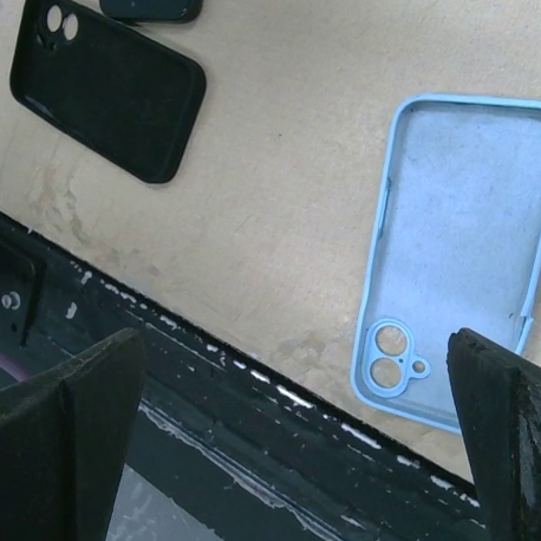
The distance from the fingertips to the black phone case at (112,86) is 244 mm.
